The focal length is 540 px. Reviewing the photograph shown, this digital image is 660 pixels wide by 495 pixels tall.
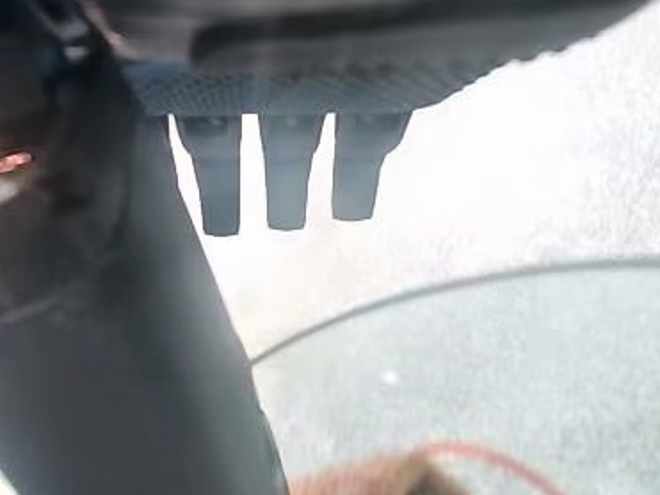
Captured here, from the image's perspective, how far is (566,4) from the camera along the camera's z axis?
0.06 metres

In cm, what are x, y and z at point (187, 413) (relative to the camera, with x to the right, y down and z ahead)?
(-1.8, 2.2, 6.7)

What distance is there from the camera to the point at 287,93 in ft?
0.21

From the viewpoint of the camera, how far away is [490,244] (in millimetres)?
671

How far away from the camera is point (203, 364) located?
6.8 cm

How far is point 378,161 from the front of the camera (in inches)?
4.79

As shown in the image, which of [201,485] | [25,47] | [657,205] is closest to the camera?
[25,47]

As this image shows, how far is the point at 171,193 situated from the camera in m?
0.06

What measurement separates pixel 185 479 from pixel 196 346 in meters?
0.02

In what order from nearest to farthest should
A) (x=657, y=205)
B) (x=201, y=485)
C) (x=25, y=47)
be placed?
(x=25, y=47)
(x=201, y=485)
(x=657, y=205)

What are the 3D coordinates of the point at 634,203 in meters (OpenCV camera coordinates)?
(0.284, -0.041, 0.568)

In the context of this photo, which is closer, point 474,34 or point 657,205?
point 474,34

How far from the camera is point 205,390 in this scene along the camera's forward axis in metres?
0.07

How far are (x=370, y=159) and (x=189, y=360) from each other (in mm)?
69

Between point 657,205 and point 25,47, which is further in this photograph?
point 657,205

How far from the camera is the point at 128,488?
6.7 cm

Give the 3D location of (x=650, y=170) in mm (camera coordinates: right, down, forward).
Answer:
(300, -73, 573)

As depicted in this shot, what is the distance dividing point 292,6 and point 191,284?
3.4cm

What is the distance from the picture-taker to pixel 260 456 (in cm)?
8.5

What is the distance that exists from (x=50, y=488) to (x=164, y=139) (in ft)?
0.15
